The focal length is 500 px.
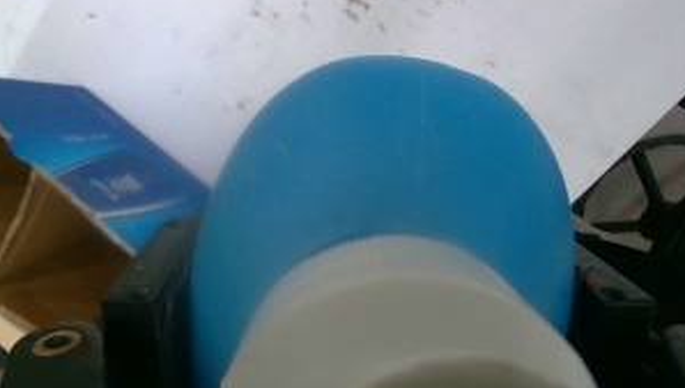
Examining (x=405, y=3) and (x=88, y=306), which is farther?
(x=405, y=3)

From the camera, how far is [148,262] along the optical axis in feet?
0.27

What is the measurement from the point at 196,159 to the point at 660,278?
0.53 meters

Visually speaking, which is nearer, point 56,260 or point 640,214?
point 56,260

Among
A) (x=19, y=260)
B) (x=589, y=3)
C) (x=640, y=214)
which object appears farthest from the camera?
(x=640, y=214)

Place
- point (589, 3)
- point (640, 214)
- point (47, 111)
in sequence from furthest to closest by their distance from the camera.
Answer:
point (640, 214) → point (589, 3) → point (47, 111)

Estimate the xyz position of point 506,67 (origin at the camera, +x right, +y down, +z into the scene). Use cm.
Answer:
(12.6, -9.8, 40.0)

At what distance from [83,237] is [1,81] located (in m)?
0.14

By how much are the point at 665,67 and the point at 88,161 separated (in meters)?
0.42

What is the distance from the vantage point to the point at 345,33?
40.7 centimetres

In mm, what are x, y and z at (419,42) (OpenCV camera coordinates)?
(59, -119, 403)

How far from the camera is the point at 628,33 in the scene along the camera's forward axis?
38.8 cm

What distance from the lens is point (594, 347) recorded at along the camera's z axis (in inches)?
3.06

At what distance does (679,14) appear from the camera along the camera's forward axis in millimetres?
382

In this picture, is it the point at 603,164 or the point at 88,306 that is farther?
the point at 603,164

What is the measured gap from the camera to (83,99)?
40.9 centimetres

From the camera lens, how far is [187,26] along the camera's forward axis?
1.375ft

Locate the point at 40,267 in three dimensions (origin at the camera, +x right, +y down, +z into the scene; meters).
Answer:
(-0.224, 0.054, 0.350)

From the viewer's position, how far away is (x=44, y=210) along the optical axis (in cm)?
31.7

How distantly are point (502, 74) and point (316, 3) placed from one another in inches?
6.20

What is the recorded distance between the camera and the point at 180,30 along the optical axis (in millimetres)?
421

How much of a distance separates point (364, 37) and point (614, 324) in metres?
0.36

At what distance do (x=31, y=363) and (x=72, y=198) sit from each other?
254 mm
